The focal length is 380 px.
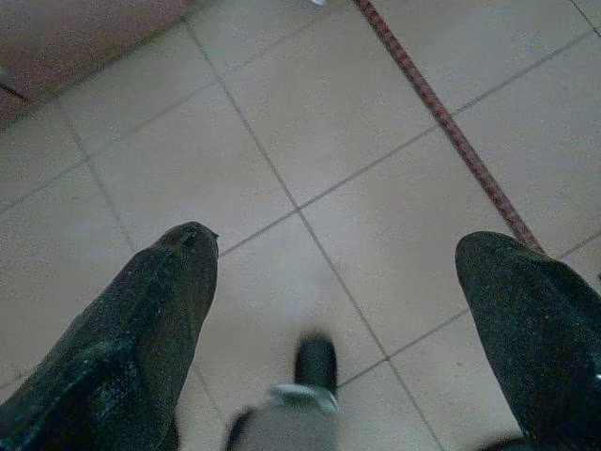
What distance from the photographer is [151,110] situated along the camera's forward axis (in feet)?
2.41

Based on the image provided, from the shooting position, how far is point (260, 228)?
2.267 feet

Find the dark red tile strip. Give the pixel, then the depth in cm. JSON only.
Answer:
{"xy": [441, 122], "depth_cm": 69.5}

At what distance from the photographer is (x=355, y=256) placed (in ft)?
2.20

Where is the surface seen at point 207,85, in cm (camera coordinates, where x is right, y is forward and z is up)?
(-18.1, 73.4, 26.3)

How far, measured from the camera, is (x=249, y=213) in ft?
2.28

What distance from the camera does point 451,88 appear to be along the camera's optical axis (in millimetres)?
706

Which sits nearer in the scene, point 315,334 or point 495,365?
point 495,365

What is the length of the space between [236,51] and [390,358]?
0.65 meters

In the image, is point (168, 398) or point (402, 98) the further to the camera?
point (402, 98)

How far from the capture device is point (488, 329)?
0.280 feet

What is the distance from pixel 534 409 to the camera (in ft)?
0.23

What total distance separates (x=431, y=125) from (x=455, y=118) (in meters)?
0.05

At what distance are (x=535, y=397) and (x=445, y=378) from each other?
0.65m

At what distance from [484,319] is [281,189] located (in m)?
0.62

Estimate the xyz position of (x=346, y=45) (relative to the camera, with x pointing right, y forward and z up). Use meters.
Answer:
(0.092, 0.723, 0.338)

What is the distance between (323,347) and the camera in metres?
0.63

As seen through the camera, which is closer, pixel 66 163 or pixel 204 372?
pixel 204 372
